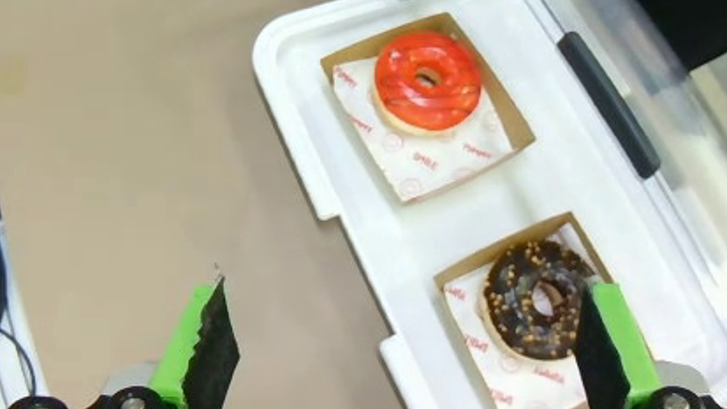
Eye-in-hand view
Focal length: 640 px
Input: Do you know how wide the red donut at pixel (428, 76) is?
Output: 8.7 cm.
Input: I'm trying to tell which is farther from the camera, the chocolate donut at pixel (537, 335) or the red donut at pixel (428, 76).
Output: The red donut.
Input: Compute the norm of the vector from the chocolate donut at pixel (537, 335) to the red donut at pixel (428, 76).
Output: 22.3 cm.
